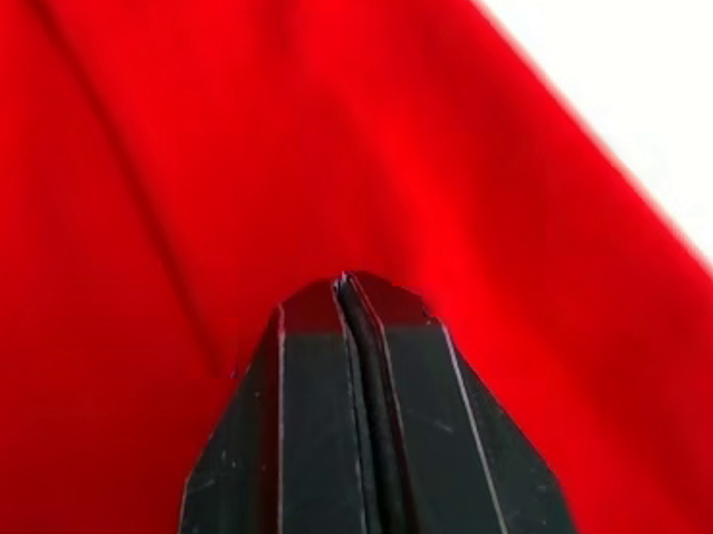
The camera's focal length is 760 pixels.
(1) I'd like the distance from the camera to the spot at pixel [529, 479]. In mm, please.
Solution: Roughly 64mm.
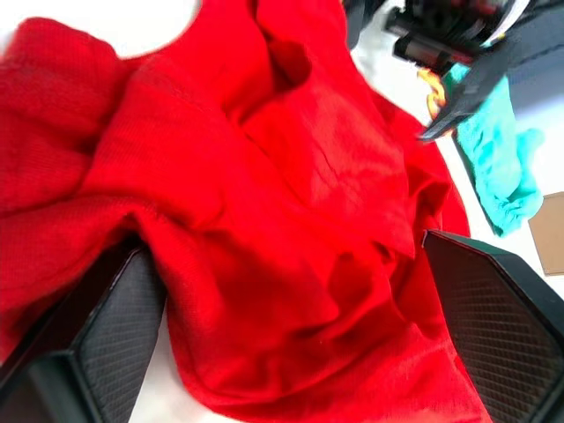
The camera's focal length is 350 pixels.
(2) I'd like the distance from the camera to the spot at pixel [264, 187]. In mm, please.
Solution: Roughly 122mm.
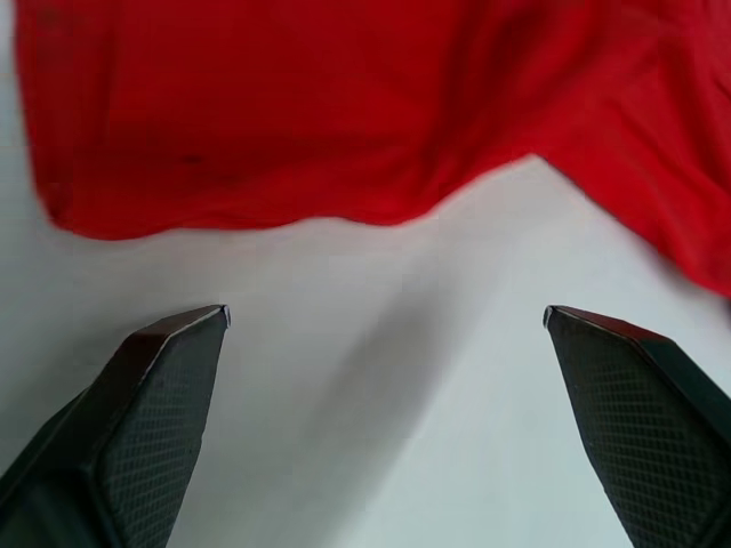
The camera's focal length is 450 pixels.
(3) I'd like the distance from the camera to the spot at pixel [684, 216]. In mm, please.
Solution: Roughly 201mm.
